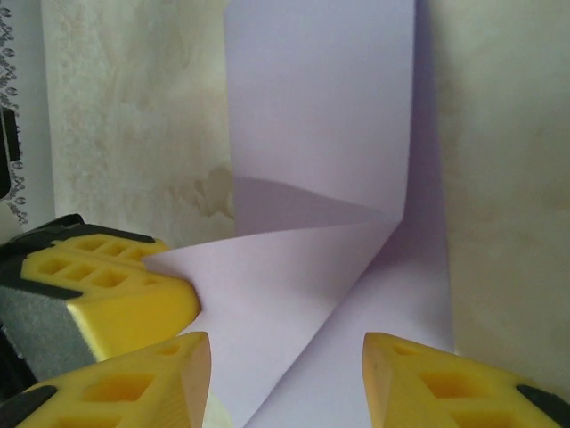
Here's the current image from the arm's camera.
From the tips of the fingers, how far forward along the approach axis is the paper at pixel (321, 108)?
61mm.
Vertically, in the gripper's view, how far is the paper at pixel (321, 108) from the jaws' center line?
Up: 53mm.
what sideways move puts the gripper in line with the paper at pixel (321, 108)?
Right: 12mm.
